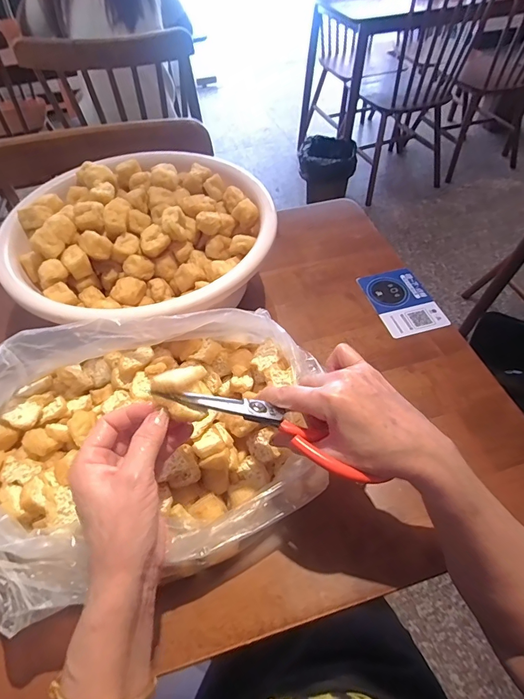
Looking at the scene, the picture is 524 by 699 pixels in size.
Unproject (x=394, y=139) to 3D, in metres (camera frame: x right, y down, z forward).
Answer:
(0.859, -1.359, 2.524)

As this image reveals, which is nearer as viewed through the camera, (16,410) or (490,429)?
(16,410)

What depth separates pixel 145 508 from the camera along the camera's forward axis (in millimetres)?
254

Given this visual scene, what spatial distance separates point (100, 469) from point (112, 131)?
0.61m

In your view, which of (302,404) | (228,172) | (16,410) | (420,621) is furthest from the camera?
(420,621)

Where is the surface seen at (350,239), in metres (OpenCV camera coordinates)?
(0.155, -0.192, 0.679)

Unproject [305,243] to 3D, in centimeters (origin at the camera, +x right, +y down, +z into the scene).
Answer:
(7.3, -18.1, 66.5)

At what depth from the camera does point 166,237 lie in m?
0.50

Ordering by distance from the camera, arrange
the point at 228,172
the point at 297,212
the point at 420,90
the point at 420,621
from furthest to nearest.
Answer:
the point at 420,90 > the point at 420,621 > the point at 297,212 > the point at 228,172

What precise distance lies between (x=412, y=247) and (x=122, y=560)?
78.18 inches

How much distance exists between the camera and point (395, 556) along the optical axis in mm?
366

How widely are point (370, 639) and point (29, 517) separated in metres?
0.42

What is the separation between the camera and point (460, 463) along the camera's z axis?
29.7 centimetres

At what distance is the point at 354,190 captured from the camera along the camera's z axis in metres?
2.25

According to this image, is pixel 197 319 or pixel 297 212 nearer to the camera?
pixel 197 319

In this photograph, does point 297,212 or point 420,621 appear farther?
point 420,621

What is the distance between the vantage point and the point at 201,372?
12.22 inches

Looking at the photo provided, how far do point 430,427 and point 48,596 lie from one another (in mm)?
308

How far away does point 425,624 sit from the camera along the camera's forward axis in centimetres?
95.2

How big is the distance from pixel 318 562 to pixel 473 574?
0.13m

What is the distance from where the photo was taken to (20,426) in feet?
1.18

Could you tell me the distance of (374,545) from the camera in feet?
1.22

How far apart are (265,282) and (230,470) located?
1.049ft
